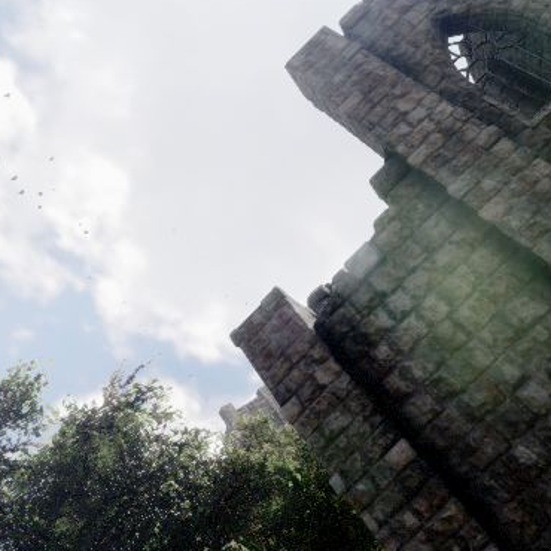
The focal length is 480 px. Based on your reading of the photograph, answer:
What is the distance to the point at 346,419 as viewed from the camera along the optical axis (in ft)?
26.5

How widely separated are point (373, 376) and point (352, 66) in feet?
20.7

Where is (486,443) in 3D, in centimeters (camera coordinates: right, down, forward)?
(314, 245, 742)

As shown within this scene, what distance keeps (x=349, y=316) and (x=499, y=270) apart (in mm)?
2626

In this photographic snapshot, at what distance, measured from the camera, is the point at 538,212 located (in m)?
7.47

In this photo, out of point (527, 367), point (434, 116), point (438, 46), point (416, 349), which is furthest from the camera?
point (438, 46)

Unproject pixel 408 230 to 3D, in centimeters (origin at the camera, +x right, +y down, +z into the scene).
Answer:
(244, -85, 866)

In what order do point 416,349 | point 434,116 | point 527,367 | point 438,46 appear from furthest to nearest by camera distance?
1. point 438,46
2. point 434,116
3. point 416,349
4. point 527,367

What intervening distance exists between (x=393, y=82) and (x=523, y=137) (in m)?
2.65

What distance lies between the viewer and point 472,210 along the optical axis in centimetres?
804

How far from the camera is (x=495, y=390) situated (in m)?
7.51

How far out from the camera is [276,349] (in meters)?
8.93

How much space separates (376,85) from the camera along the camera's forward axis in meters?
9.38

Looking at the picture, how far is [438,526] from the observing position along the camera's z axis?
7.21 m

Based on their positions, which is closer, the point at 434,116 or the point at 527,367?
the point at 527,367

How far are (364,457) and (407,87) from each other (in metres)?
6.76

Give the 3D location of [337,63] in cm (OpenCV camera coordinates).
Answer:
(136, -463, 997)

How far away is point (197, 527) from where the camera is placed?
1068 centimetres

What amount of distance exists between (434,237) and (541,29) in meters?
4.67

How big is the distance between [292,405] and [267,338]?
1.29m

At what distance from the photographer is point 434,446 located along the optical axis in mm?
7707

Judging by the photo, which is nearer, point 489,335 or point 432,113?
point 489,335

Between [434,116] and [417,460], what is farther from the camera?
[434,116]
